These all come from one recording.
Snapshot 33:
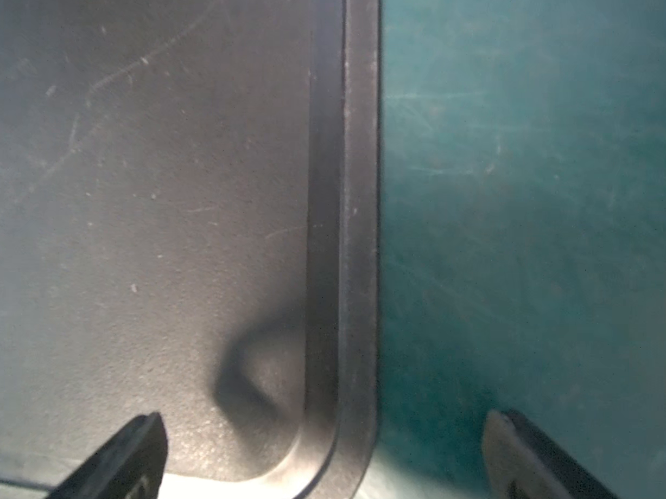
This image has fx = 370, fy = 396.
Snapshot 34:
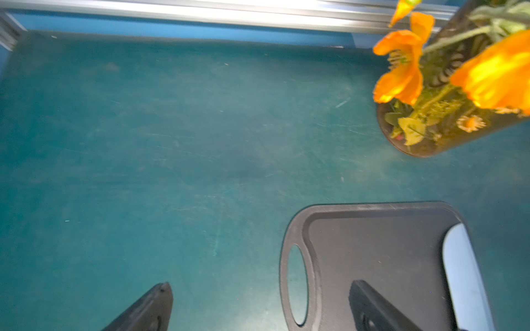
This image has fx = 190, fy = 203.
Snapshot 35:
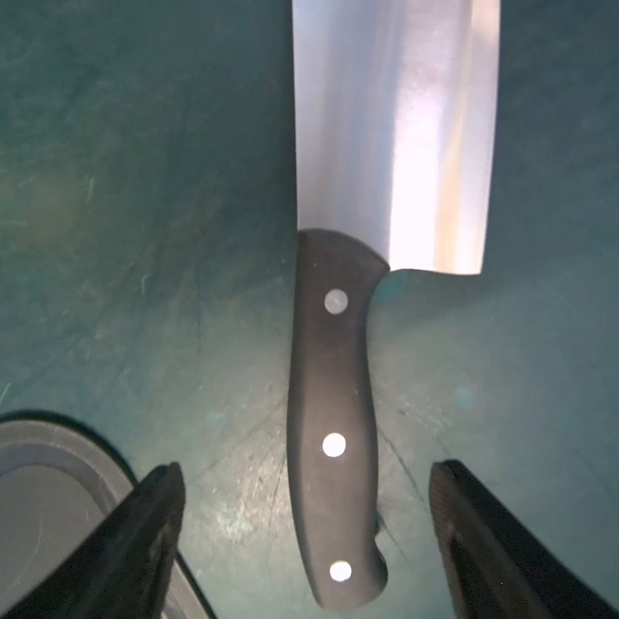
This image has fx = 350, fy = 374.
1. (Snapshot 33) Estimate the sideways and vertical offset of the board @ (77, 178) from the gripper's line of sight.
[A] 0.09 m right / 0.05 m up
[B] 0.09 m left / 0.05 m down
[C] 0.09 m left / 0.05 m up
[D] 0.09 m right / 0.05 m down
[C]
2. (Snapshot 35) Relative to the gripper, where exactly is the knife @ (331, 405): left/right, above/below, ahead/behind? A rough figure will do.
0.01 m right / 0.00 m up / 0.03 m forward
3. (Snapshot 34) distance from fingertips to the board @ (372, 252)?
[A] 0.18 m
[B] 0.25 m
[B]
